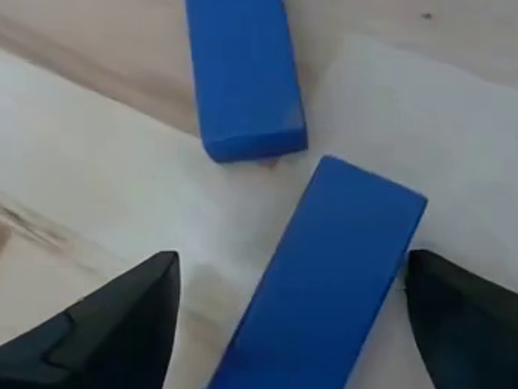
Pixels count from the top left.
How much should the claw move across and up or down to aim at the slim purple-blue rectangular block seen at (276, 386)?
left by 0.006 metres, down by 0.007 metres
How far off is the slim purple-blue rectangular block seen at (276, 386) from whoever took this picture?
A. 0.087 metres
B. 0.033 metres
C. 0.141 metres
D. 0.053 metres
A
